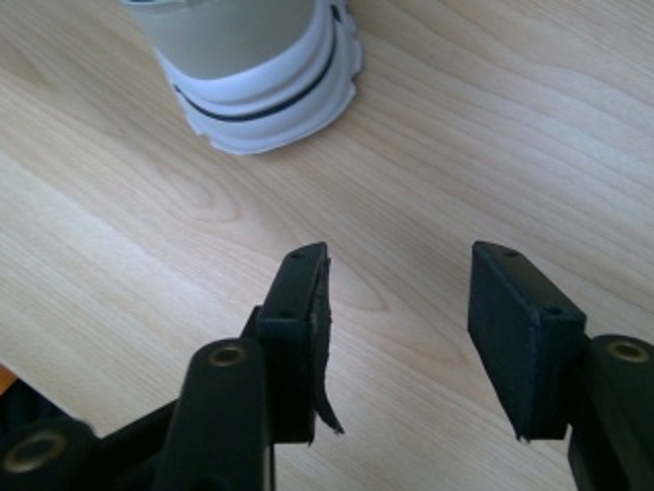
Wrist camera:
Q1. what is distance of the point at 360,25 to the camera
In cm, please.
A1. About 19.6 cm

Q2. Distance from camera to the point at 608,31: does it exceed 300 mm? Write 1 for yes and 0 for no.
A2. 0

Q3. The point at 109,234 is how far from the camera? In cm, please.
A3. About 21.3 cm

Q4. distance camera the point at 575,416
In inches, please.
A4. About 2.7 in

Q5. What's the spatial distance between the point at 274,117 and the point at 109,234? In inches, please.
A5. About 4.0 in

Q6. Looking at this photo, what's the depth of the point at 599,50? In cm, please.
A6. About 17.7 cm

